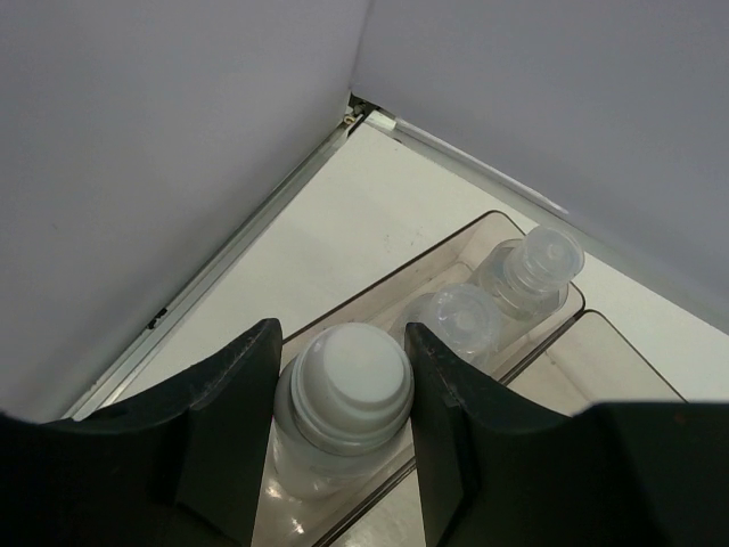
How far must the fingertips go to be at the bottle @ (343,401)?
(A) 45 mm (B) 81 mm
A
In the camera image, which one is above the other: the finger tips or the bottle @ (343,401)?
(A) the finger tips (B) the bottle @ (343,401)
A
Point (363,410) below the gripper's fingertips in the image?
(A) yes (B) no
A
